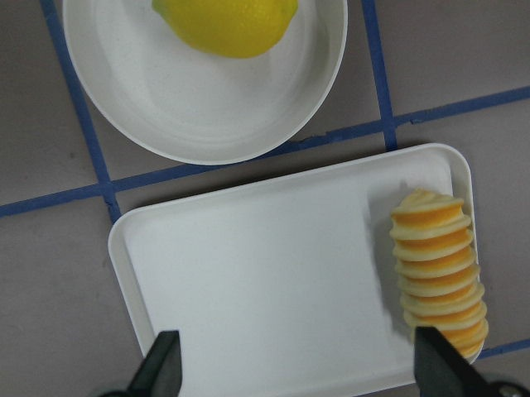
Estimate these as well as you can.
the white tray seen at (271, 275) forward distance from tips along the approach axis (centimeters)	18.3
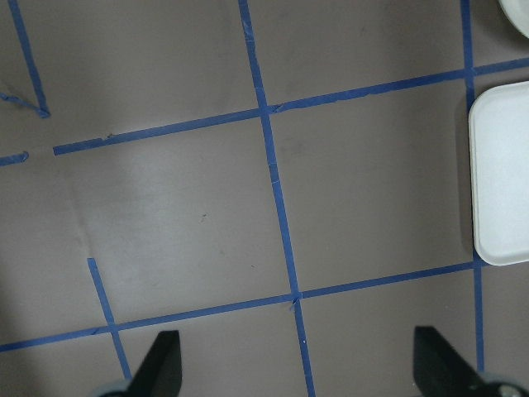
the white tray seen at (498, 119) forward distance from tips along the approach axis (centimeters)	30.8
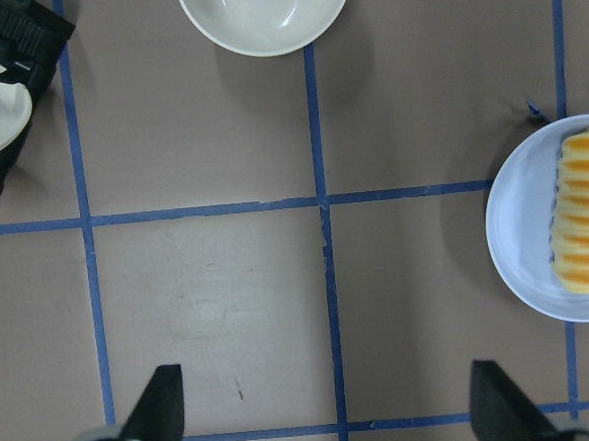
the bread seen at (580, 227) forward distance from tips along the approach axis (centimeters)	27.6
